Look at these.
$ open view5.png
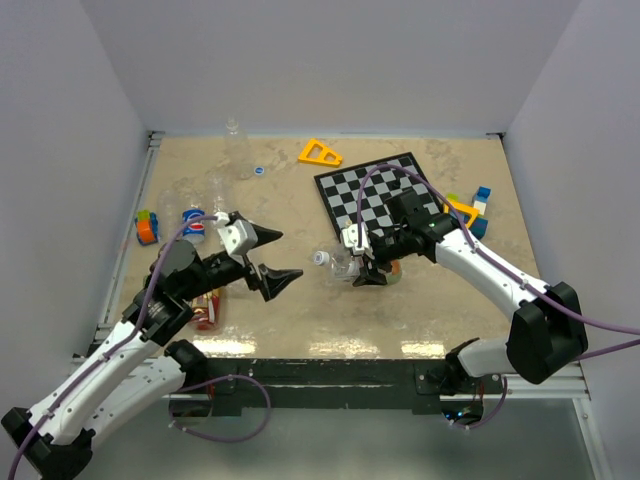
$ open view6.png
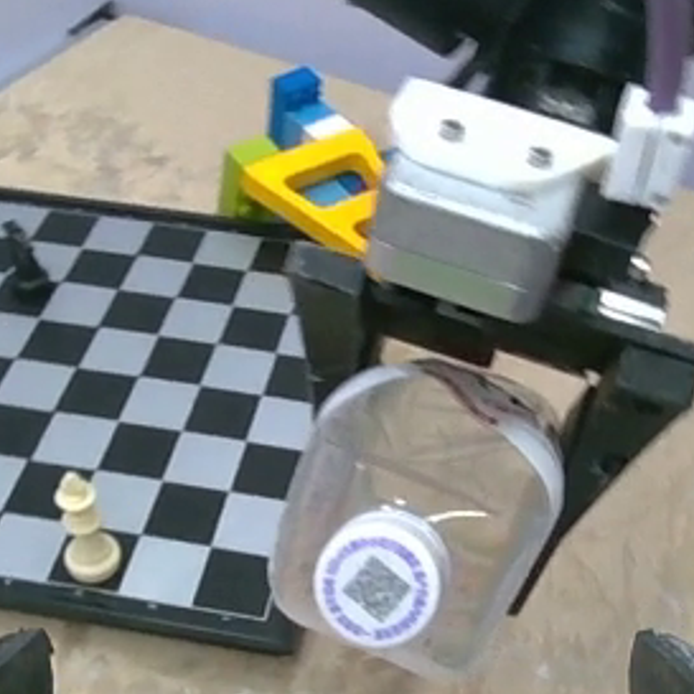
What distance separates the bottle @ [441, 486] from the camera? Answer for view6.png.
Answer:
10.3 in
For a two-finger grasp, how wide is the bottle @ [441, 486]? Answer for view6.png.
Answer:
2.8 in
